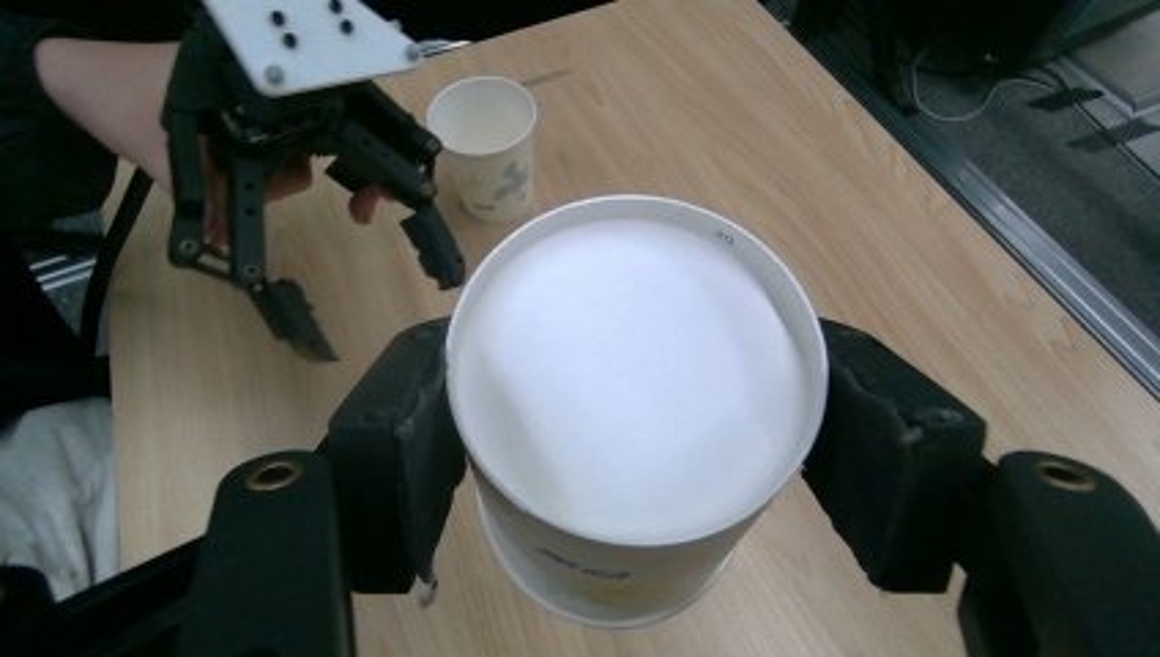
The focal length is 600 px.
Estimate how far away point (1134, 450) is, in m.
0.349
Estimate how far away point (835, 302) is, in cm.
40.3
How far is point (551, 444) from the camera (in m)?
0.082
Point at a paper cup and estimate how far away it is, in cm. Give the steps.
Position in the image: (638, 349)
Edges: (467, 287), (762, 505)
Size in the image = sqrt((762 - 467)**2 + (505 - 287)**2) = 367 px
Physical size ~ 5.2 cm
Depth = focal length * physical size / size in the image = 600 * 5.2 / 367 = 8.5 cm
